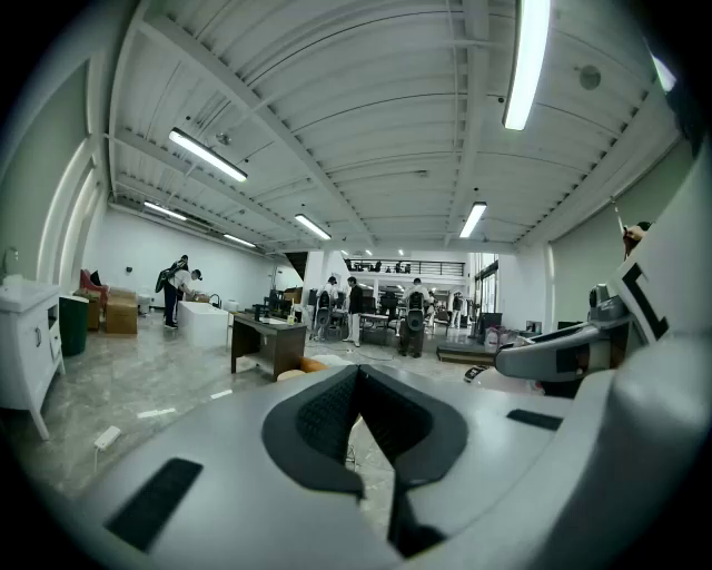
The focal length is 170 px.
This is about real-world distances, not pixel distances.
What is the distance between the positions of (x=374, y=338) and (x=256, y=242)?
4773 millimetres

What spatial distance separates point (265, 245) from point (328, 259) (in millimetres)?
2400

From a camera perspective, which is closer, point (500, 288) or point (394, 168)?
point (394, 168)

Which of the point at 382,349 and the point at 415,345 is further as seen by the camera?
the point at 382,349

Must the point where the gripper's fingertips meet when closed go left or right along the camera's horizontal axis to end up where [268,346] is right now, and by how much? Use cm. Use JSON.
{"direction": "left", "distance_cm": 105.1}

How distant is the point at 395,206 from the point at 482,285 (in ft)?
17.950

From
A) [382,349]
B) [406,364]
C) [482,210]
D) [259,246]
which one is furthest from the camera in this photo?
[259,246]

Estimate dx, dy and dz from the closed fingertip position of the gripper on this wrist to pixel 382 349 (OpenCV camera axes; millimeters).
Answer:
(650, 1537, 3776)

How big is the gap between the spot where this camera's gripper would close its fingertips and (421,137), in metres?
2.219

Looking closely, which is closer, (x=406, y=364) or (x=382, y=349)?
(x=406, y=364)

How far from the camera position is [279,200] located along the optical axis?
3.032m

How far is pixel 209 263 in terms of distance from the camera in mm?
4355

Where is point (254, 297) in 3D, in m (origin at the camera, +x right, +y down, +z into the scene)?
(-3.717, 0.532, 5.662)

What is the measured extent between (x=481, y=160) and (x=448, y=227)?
5.704 feet

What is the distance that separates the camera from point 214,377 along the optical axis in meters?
1.436

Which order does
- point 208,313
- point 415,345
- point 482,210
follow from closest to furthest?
point 482,210 < point 208,313 < point 415,345

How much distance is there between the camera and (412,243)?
4.309 meters

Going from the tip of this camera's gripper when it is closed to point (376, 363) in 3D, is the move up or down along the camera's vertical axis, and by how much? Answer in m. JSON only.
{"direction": "down", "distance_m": 1.410}

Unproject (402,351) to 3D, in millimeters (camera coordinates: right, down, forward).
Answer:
(1067, 1536, 3575)

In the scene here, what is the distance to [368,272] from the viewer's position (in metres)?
6.049

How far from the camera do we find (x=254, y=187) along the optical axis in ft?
8.453

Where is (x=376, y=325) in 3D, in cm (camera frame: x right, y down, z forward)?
(64.6, 126.3, 490.9)

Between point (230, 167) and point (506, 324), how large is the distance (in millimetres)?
6724

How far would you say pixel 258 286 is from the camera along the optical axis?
5.830 m

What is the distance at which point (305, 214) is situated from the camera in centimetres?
355.7

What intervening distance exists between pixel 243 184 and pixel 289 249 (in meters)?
2.980

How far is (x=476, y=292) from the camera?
233.66 inches
